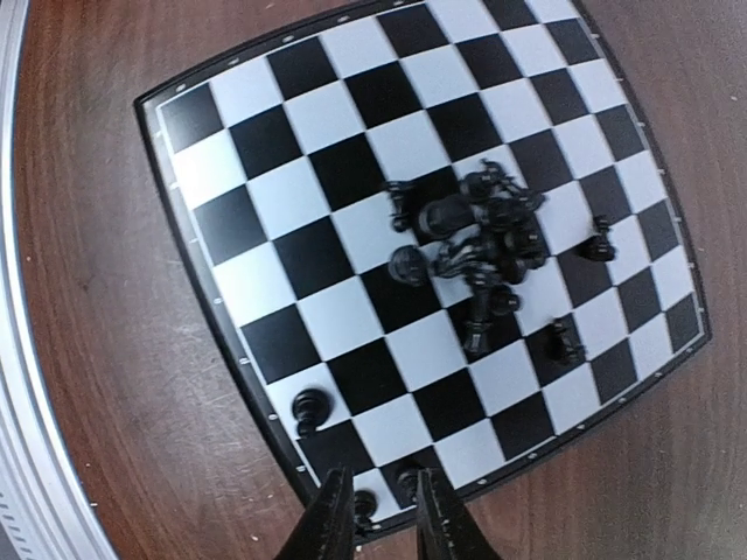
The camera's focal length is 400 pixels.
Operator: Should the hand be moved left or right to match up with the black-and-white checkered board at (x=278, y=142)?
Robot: Left, that's it.
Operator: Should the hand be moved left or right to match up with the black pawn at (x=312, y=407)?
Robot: Left, that's it.
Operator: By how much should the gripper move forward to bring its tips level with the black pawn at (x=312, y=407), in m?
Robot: 0.08 m from the fingertips.
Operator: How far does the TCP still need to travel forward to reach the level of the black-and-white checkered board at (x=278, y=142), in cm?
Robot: About 13 cm along the axis.
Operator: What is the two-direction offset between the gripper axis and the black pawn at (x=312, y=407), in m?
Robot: The gripper should go 0.03 m left and 0.04 m down.
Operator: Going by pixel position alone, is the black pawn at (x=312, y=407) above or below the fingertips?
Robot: The black pawn at (x=312, y=407) appears above the fingertips in the picture.
